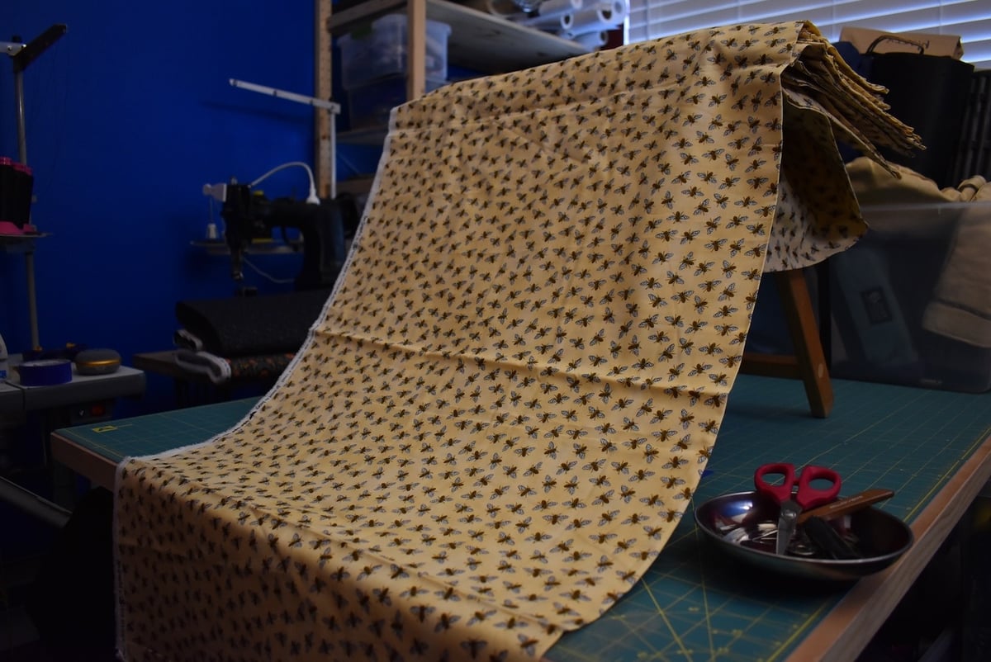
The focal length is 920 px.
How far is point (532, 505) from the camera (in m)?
0.783
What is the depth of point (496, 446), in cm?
85.7
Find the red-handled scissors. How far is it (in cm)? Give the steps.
Location: (794, 498)
Edges: (775, 551), (818, 467)
Size in the image = sqrt((818 - 775)^2 + (551 - 467)^2) = 94 px
Actual size: about 7.8 cm
Depth = focal length * actual size / size in the image = 920 * 7.8 / 94 = 76.3 cm
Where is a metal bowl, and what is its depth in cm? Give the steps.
Location: (758, 529)
Edges: (697, 523), (905, 551)
Size in the image = sqrt((905 - 697)^2 + (551 - 523)^2) = 210 px
Actual size: about 16.5 cm
Depth = focal length * actual size / size in the image = 920 * 16.5 / 210 = 72.3 cm
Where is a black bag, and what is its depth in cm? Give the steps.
Location: (922, 102)
Edges: (890, 35), (957, 182)
Size in the image = sqrt((957 - 890)^2 + (182 - 35)^2) = 162 px
Actual size: about 23.5 cm
Depth = focal length * actual size / size in the image = 920 * 23.5 / 162 = 133.5 cm
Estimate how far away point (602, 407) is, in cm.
83.2
